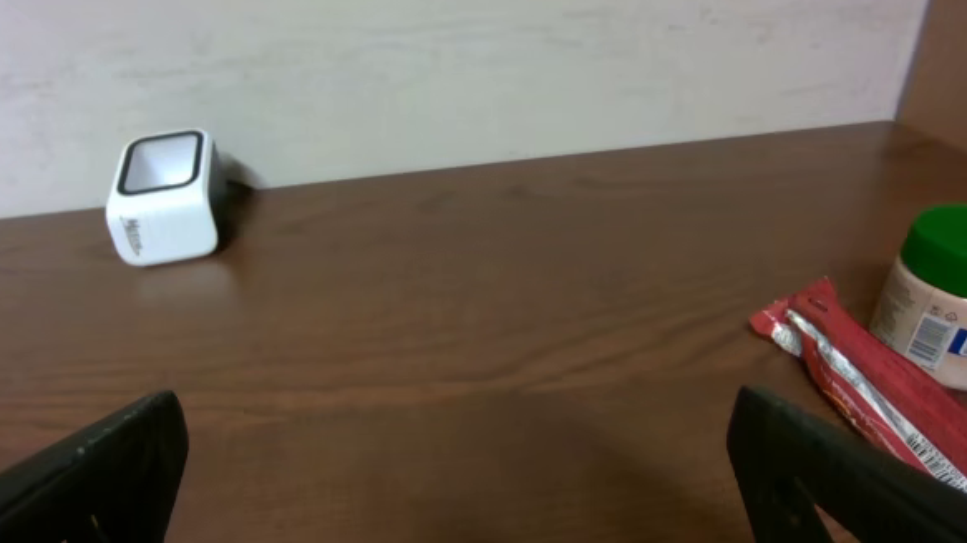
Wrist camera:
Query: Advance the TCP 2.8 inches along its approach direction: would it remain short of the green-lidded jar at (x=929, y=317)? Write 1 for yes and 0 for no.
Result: 1
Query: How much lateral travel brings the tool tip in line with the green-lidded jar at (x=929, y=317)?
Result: right 10.0 inches
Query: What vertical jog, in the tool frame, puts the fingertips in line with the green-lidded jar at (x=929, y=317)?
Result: down 3.3 inches
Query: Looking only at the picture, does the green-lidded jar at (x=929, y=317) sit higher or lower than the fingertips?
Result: higher
